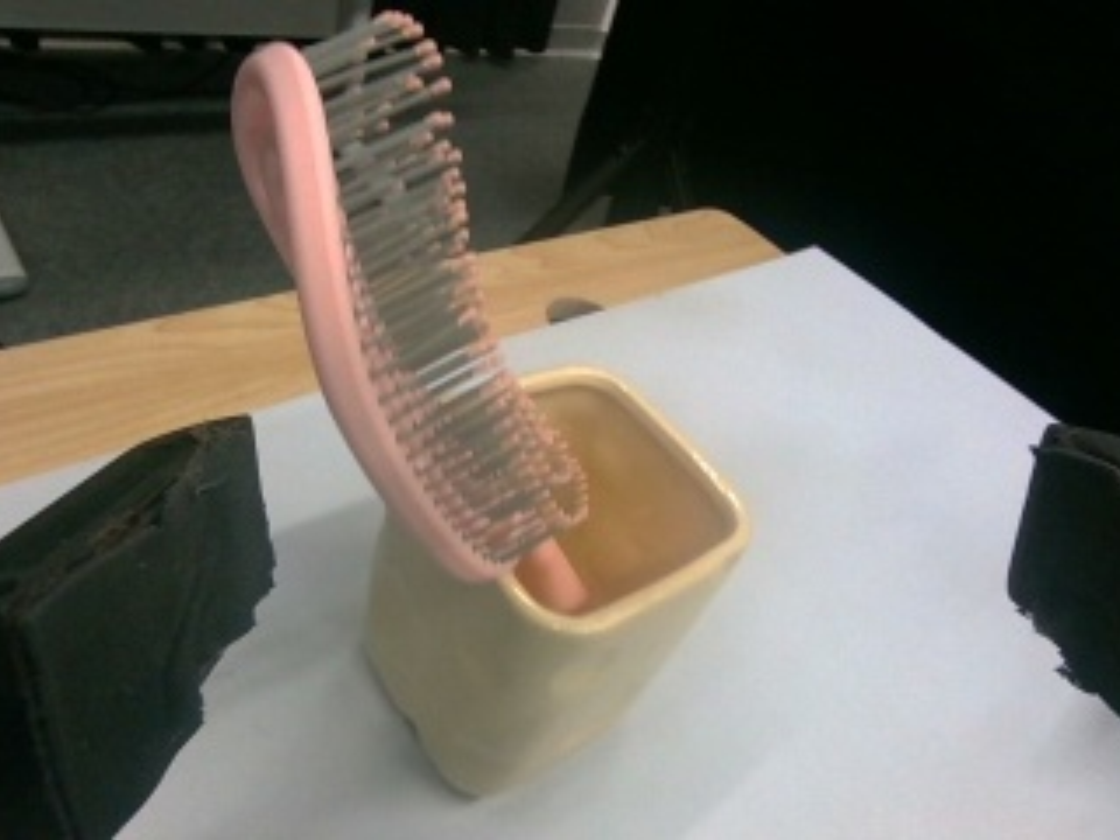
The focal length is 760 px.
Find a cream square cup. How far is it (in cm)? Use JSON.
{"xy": [544, 621], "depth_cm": 17.3}
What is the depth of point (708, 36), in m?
1.34
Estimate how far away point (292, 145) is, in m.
0.10
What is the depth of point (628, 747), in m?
0.27
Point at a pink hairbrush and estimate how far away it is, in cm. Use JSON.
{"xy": [376, 299], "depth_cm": 11.6}
